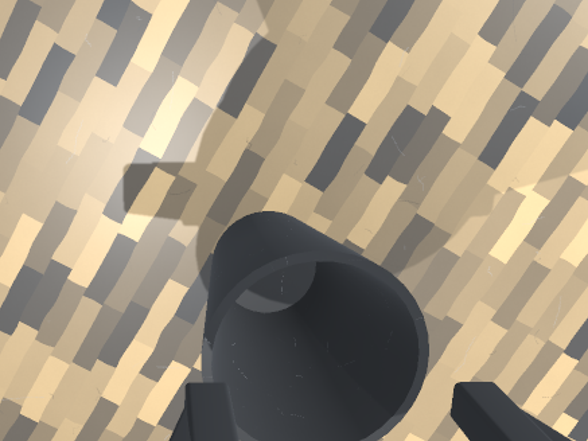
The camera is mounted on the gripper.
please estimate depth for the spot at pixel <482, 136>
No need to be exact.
30cm
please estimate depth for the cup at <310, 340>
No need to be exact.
27cm
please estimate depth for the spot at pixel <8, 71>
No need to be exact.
25cm
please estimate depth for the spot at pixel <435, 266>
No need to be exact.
31cm
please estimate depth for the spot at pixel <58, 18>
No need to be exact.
25cm
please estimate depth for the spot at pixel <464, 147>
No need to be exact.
30cm
